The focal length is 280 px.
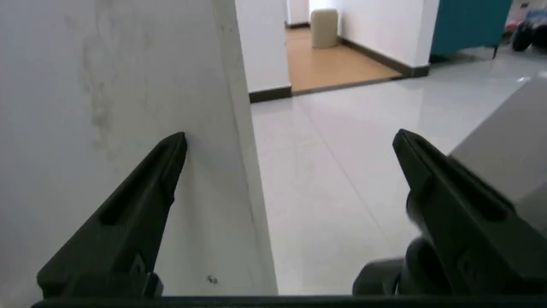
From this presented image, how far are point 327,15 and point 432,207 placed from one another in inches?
116.21

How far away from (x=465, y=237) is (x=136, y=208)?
99 millimetres

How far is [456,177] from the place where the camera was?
9.7 centimetres

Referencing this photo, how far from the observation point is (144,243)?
0.09 m

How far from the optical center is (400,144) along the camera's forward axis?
0.12 metres

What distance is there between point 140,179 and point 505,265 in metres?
0.11

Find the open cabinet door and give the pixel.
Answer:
[239,145]

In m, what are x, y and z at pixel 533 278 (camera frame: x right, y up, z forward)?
(0.062, -0.028, 0.065)

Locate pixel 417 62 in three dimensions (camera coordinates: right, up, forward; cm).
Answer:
(97.6, 63.8, 185.9)

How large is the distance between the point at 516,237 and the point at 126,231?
0.10m

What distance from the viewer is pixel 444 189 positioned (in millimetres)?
94

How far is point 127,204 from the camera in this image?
88mm

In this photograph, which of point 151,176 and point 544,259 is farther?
point 151,176

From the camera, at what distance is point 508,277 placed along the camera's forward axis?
0.07 meters

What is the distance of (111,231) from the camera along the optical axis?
0.08 meters

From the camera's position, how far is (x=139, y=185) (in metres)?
0.10

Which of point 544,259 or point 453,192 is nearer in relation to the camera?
point 544,259

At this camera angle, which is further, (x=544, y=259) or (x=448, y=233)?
(x=448, y=233)
